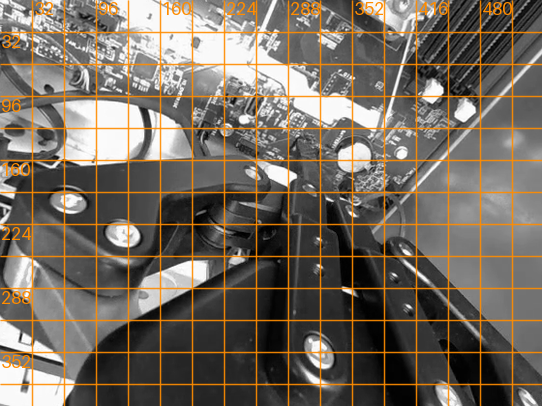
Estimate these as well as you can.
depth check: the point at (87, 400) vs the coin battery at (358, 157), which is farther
coin battery at (358, 157)
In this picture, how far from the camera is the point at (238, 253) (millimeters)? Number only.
115
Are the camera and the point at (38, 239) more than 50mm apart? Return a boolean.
True
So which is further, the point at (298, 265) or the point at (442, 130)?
point at (442, 130)
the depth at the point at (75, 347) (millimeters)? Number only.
65
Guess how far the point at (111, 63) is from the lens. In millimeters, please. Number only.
196
